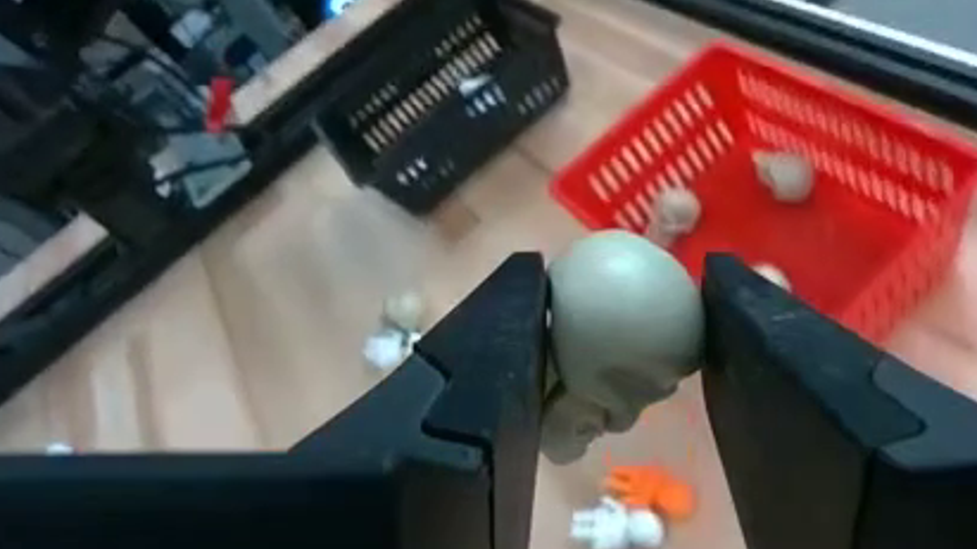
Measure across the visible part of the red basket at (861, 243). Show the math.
True size: about 15.4 cm
Edge pixels: (618, 121), (953, 257)
Size in pixels = sqrt((953 - 618)^2 + (257 - 121)^2) = 362 px
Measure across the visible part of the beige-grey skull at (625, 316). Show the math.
True size: about 2.8 cm
Edge pixels: (620, 431), (629, 234)
Size in pixels = sqrt((629 - 620)^2 + (431 - 234)^2) = 197 px
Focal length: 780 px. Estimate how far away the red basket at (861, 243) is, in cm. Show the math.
Distance from the camera = focal length * true size / size in pixels = 780 * 15.4 / 362 = 33.2 cm
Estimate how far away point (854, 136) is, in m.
0.325
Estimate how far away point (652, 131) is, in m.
0.374
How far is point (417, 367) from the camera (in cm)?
7.2
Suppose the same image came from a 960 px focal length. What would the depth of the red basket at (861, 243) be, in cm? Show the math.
Distance from the camera = focal length * true size / size in pixels = 960 * 15.4 / 362 = 40.8 cm
